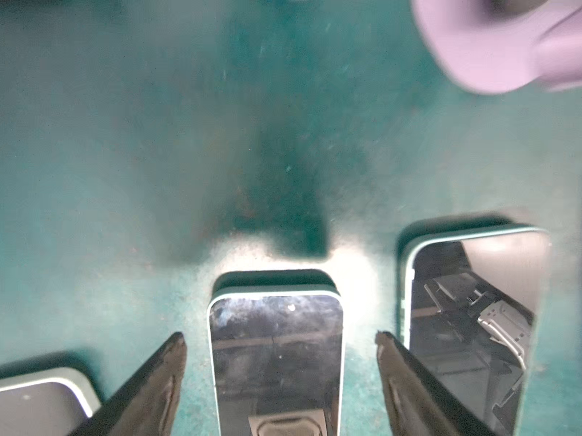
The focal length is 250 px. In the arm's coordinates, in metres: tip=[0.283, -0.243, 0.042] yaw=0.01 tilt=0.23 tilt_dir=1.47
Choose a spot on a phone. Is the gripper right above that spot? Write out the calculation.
Phone: at (275, 327)
Spot straight below the gripper: (275, 301)
Error right in the picture ≈ 0.000 m
Error up in the picture ≈ -0.016 m
Picture right, in the arm's axes = (cos(yaw), sin(yaw)) = (cos(0.01), sin(0.01)) = (1.000, 0.010)
Picture up, in the arm's axes = (-sin(yaw), cos(yaw)) = (-0.010, 1.000)
Move = error right × picture right + error up × picture up = 0.000 × (1.000, 0.010) + (-0.016) × (-0.010, 1.000) = (0.000, -0.016) m
New position = tip + move = (0.283, -0.243) + (0.000, -0.016) = (0.283, -0.259) m
Length of the move = √(0.000² + (-0.016)²) = 0.016 m
Lined up (within 0.02 m)? 0.016 < 0.02, so yes
